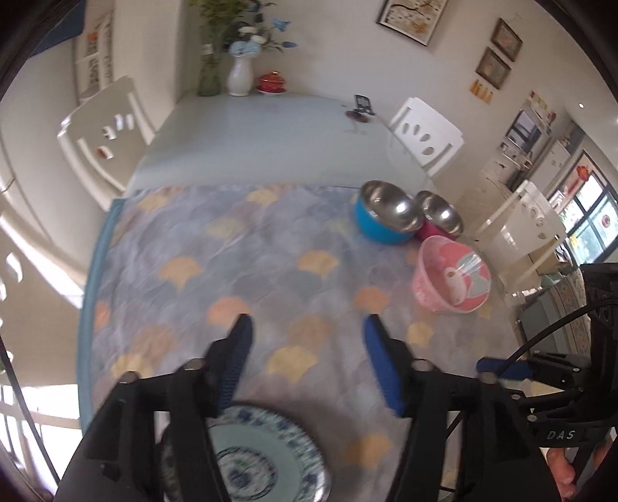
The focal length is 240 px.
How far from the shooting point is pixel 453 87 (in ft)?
2.65

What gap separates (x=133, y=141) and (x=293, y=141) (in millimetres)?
462

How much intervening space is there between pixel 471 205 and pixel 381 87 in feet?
8.40

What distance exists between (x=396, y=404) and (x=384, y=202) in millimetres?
375

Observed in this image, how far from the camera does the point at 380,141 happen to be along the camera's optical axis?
0.68 m

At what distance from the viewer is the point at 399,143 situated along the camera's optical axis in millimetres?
725

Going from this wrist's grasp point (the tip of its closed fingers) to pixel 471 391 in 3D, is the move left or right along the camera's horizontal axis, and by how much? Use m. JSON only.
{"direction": "right", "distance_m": 0.064}

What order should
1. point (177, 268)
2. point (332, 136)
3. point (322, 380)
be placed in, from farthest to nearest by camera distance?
point (332, 136) → point (177, 268) → point (322, 380)

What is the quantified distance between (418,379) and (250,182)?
409mm

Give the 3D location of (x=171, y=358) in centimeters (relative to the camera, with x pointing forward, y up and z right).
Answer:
(21.8, -11.3, -15.1)

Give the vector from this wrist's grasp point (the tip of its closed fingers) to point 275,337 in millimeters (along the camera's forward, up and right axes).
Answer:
(135, -59, -36)

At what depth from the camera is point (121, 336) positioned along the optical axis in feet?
0.69

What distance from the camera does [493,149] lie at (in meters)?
1.16

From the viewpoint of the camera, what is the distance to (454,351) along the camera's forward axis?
30.2 centimetres

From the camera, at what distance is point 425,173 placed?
2.084 feet

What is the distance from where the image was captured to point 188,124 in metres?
0.52

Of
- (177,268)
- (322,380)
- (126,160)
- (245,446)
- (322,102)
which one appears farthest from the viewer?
(322,102)

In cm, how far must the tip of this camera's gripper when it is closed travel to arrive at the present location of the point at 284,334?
15.2

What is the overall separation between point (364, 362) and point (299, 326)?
0.09 meters

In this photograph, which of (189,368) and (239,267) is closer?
(189,368)

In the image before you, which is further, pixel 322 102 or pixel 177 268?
pixel 322 102

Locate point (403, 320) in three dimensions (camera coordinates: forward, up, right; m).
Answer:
(0.316, -0.092, 0.141)

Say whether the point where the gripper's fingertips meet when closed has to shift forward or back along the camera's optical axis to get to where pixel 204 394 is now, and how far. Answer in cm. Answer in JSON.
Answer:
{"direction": "back", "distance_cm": 6.3}

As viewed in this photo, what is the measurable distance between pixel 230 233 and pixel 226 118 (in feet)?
1.45

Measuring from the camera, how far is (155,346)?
0.22 metres

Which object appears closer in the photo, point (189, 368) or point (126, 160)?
point (189, 368)

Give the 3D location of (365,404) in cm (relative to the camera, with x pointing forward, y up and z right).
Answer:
(23.9, -17.5, 7.0)
